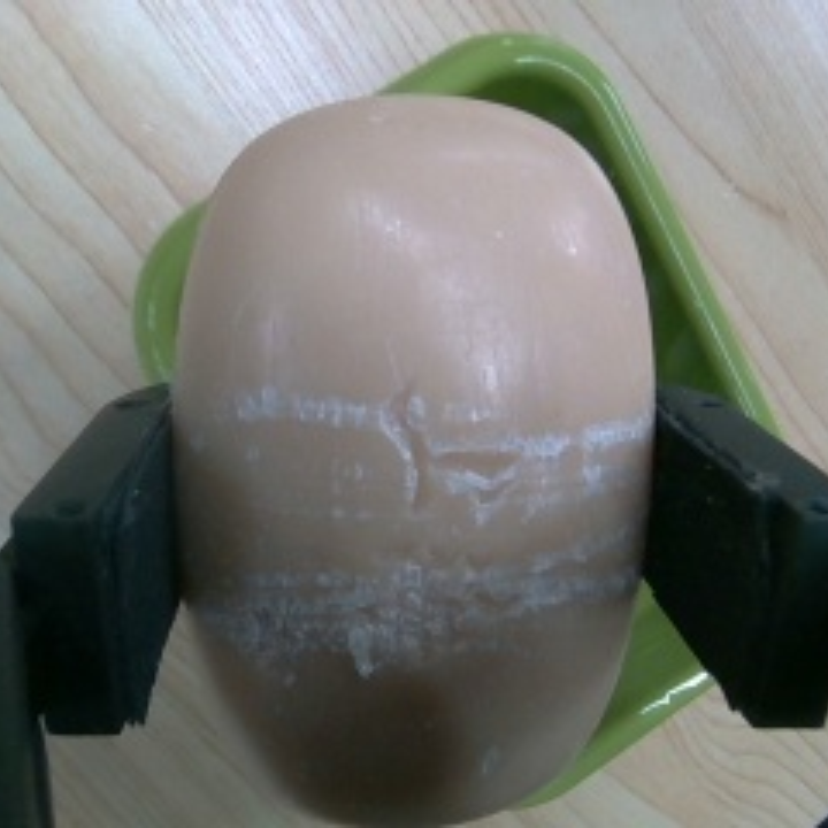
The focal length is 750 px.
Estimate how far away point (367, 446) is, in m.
0.072
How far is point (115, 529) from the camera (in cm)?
6.8
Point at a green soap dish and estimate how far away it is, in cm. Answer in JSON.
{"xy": [519, 70], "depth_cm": 12.5}
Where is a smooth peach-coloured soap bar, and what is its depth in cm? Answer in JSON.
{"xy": [412, 391], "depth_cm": 7.1}
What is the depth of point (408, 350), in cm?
7.1
